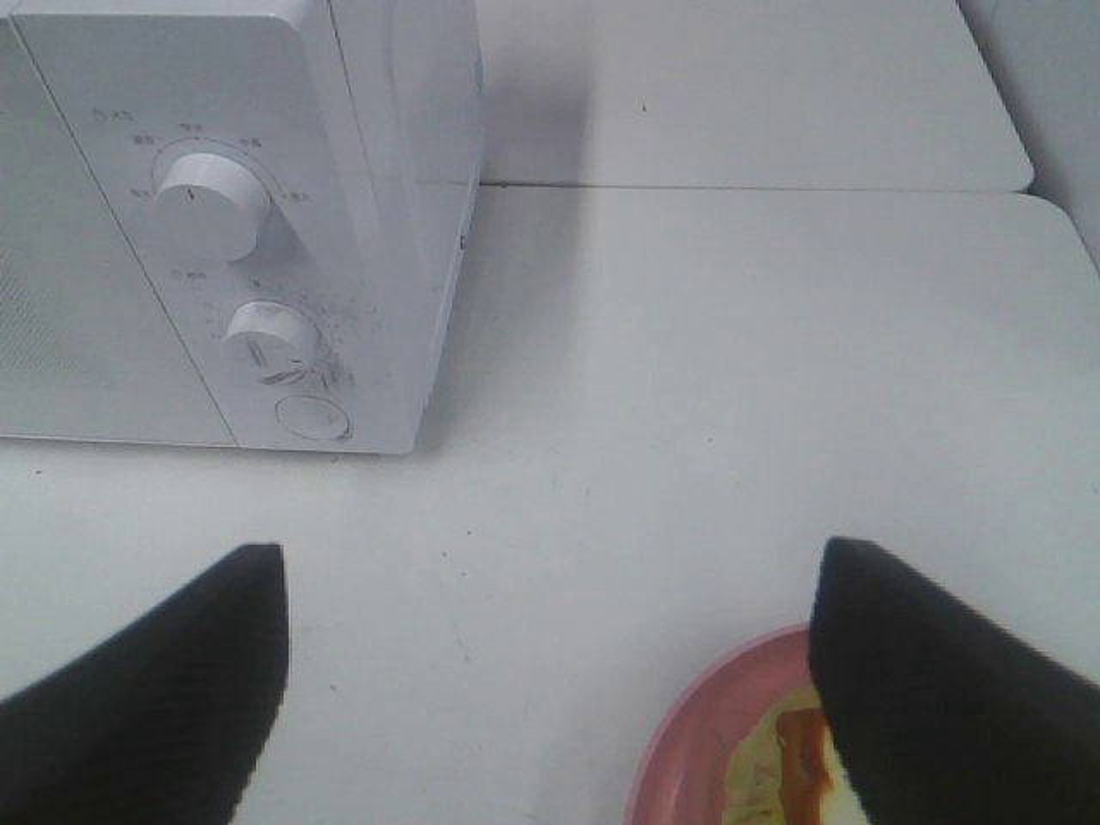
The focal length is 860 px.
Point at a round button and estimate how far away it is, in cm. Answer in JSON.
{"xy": [212, 207], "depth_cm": 30.0}
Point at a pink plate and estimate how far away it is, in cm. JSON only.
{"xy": [681, 774], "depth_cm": 34.0}
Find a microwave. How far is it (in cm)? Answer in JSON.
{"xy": [238, 181], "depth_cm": 30.3}
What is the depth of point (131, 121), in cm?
29.6
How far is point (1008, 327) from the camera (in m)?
0.51
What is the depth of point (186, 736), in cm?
8.9
